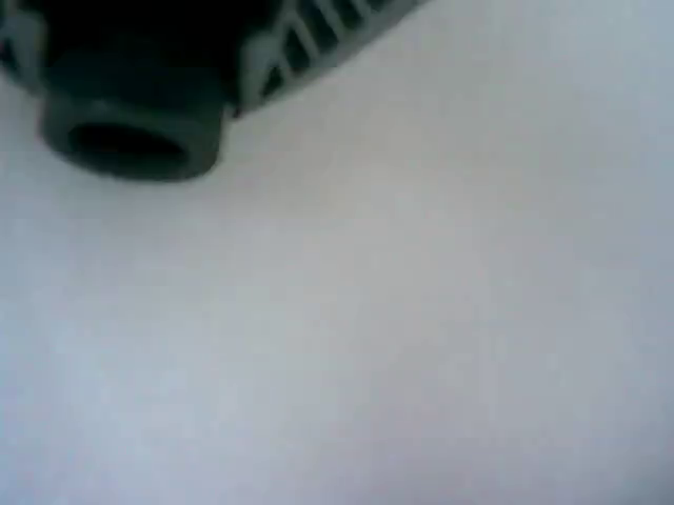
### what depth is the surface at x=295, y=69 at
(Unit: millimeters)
About 84 mm

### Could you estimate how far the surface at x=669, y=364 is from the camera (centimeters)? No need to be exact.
About 12 cm

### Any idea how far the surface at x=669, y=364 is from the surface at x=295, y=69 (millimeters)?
About 116 mm

